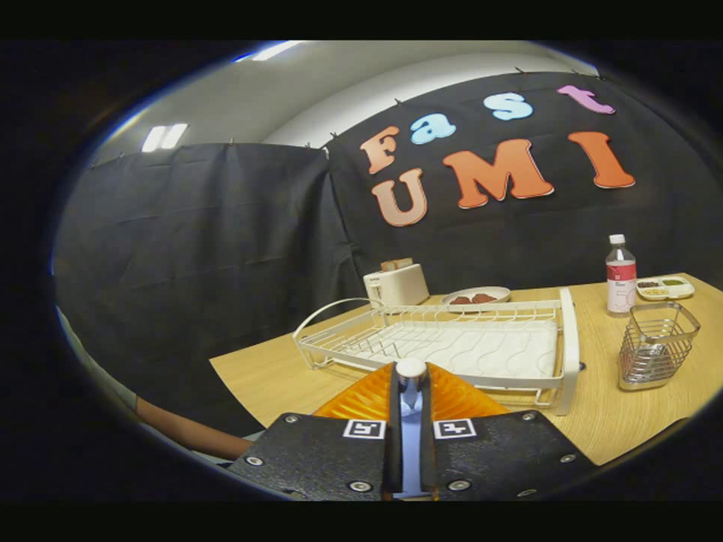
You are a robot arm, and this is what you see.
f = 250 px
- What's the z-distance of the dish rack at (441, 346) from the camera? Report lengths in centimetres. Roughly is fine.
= 40
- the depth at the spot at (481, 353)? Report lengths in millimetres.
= 329
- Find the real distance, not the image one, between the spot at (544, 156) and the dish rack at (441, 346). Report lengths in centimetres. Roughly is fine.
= 75
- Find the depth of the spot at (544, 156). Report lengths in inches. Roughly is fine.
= 21
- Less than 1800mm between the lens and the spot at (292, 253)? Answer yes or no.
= Yes.
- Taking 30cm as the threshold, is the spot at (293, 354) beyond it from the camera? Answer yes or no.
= Yes.
